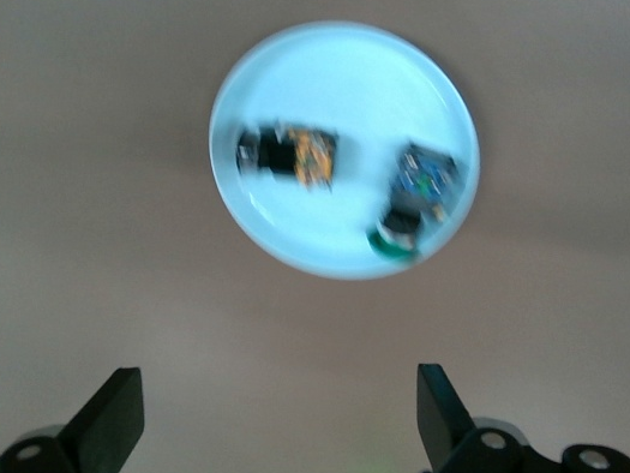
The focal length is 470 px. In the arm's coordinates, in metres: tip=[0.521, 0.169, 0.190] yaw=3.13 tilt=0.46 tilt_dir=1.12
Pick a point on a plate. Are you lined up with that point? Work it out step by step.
Plate: at (333, 73)
Going straight down, the gripper lands at: (353, 156)
Offset right in the image ≈ -0.015 m
Offset up in the image ≈ 0.058 m
Image right, in the arm's axes = (cos(yaw), sin(yaw)) = (cos(3.13), sin(3.13)) = (-1.000, 0.012)
Image up, in the arm's axes = (-sin(yaw), cos(yaw)) = (-0.012, -1.000)
Move = offset right × image right + offset up × image up = -0.015 × (-1.000, 0.012) + 0.058 × (-0.012, -1.000) = (0.014, -0.058) m
Target = tip + move = (0.521, 0.169) + (0.014, -0.058) = (0.535, 0.111) m
Length of the move = √(0.014² + (-0.058)²) = 0.060 m
Lined up (within 0.02 m)? 0.060 ≥ 0.02, so no
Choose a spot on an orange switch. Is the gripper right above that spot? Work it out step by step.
Orange switch: at (303, 154)
Going straight down, the gripper lands at: (353, 156)
Offset right in the image ≈ -0.030 m
Offset up in the image ≈ 0.011 m
Image right, in the arm's axes = (cos(yaw), sin(yaw)) = (cos(3.13), sin(3.13)) = (-1.000, 0.012)
Image up, in the arm's axes = (-sin(yaw), cos(yaw)) = (-0.012, -1.000)
Move = offset right × image right + offset up × image up = -0.030 × (-1.000, 0.012) + 0.011 × (-0.012, -1.000) = (0.030, -0.011) m
Target = tip + move = (0.521, 0.169) + (0.030, -0.011) = (0.551, 0.158) m
Length of the move = √(0.030² + (-0.011)²) = 0.032 m
Lined up (within 0.02 m)? 0.032 ≥ 0.02, so no
